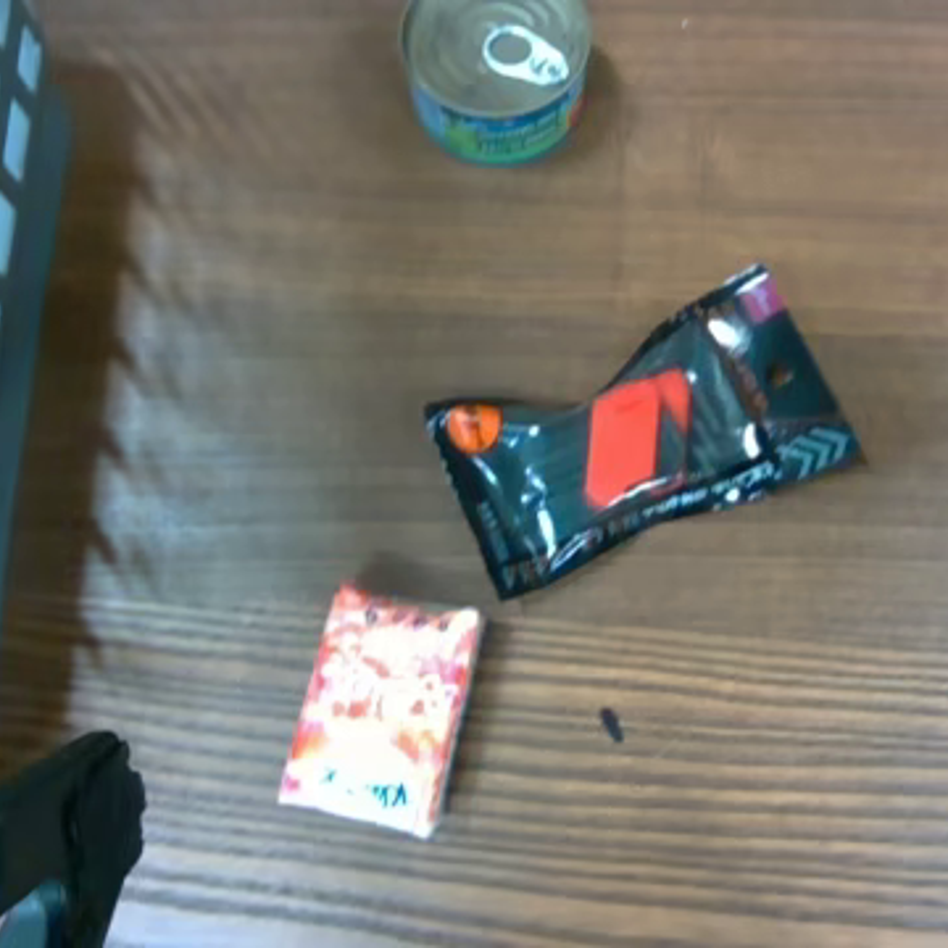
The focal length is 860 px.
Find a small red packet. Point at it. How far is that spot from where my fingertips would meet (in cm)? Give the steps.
Where the fingertips would meet: at (559, 778), depth ≈ 9.5 cm
Small red packet: at (369, 759), depth ≈ 27.0 cm
Ahead = object depth - fingertip depth = 27.0 - 9.5 = 17.5 cm
Right of the fingertips ≈ -6.2 cm
Down from the fingertips ≈ 5.6 cm
Total distance = √(ahead² + right² + down²) = √(17.5² + (-6.2)² + 5.6²) = 19.4 cm
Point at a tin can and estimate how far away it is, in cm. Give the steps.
Pixel: (493, 51)
Edges: (412, 82), (583, 82)
Size in pixels = 583 - 412 = 171 px
True size ≈ 6.7 cm
Distance from the camera = focal length · true size / size in pixels = 860 · 6.7 / 171 = 33.7 cm
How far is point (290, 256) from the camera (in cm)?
34.6
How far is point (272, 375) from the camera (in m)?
0.333
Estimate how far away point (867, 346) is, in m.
0.343
